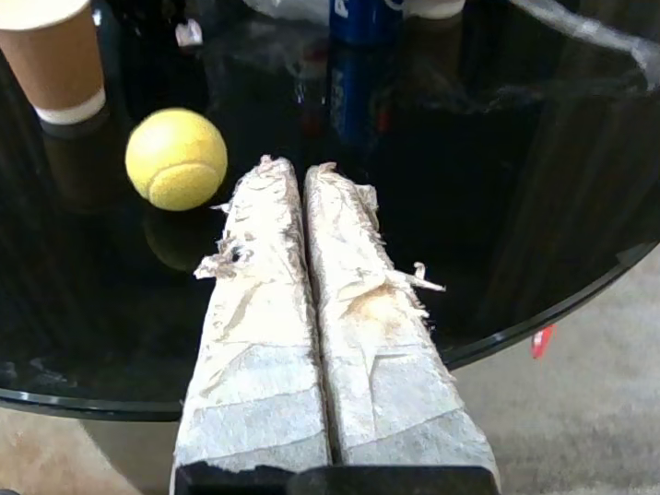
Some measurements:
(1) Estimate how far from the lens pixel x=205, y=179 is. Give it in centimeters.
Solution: 35.5cm.
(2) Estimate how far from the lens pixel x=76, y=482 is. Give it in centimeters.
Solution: 67.6cm.
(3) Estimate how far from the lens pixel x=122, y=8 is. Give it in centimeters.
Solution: 48.1cm.
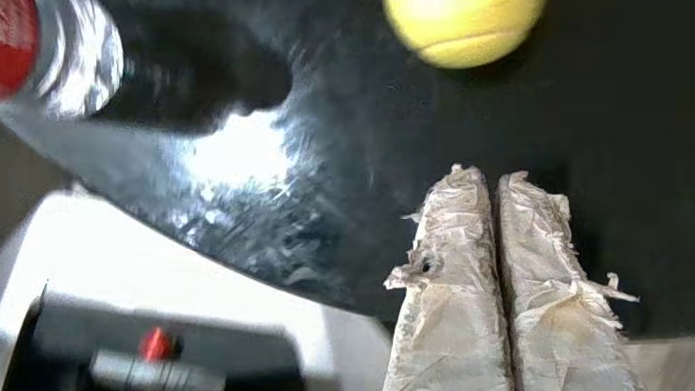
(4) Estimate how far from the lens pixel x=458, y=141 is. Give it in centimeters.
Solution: 29.1cm.
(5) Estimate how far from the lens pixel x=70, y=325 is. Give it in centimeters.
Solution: 66.1cm.
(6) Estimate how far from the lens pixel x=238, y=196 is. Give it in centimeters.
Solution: 32.9cm.
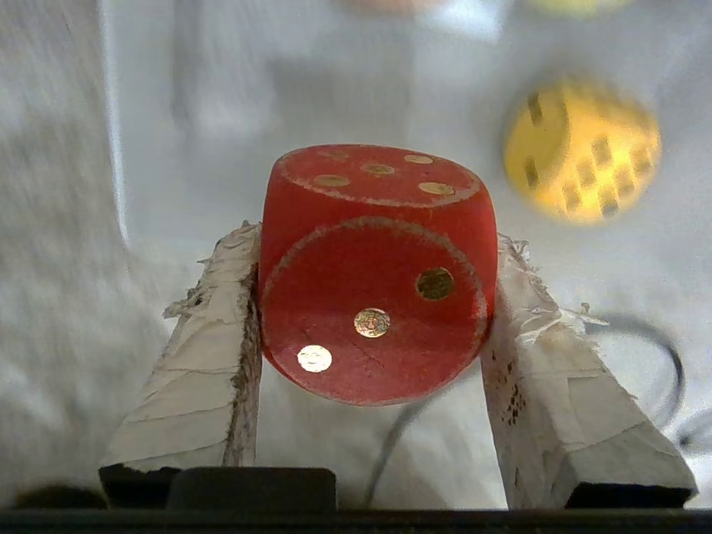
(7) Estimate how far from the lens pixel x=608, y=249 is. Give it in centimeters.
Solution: 32.7cm.
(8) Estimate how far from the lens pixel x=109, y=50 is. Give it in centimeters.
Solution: 18.6cm.
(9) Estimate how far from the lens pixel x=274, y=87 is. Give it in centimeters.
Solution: 21.0cm.
